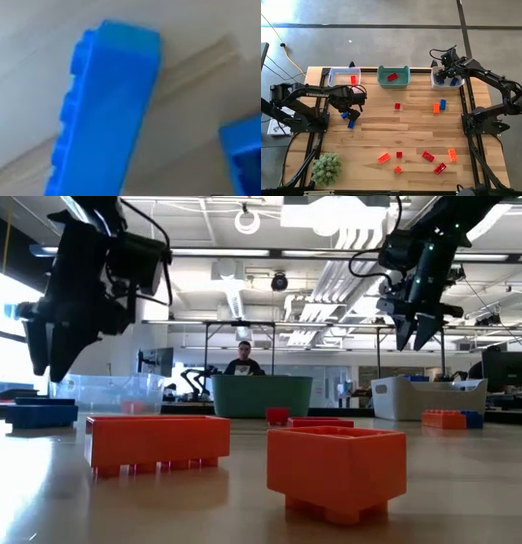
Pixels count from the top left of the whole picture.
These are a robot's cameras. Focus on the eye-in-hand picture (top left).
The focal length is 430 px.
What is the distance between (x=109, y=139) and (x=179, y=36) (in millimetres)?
41

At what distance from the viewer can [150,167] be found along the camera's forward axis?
0.511 ft

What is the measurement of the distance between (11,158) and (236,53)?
0.281ft

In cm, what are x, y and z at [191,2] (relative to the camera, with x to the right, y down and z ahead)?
(1.7, -2.8, 13.7)

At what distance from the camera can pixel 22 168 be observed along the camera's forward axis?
0.16 m

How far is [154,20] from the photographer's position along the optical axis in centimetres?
13.8

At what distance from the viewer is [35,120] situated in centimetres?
15.0

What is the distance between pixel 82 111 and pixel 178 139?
0.04m

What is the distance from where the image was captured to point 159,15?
0.14m

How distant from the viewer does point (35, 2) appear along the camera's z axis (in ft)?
0.45

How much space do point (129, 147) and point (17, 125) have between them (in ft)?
0.16

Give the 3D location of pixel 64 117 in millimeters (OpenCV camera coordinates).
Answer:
(-20, 6, 126)

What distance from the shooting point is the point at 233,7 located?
0.14 metres

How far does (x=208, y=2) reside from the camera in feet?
0.45
